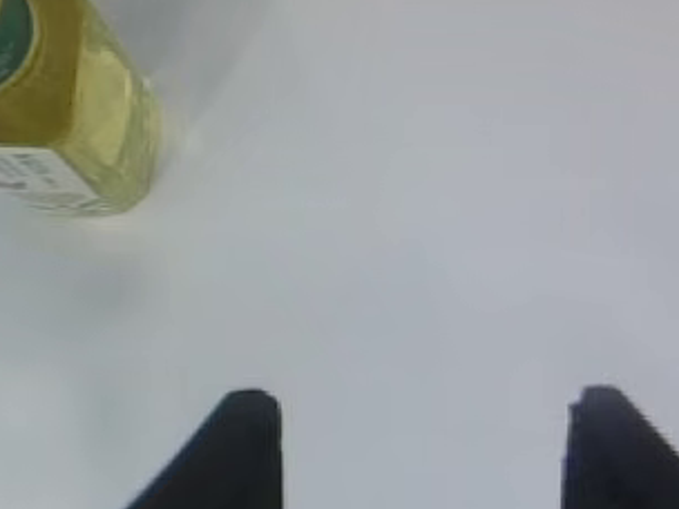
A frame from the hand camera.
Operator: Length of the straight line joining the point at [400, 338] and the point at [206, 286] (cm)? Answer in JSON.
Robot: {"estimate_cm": 8.4}
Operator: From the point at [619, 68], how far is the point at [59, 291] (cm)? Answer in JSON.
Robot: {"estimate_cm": 25.7}
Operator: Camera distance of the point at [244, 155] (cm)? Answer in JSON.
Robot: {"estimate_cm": 47.0}
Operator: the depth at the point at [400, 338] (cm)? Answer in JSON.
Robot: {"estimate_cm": 45.8}
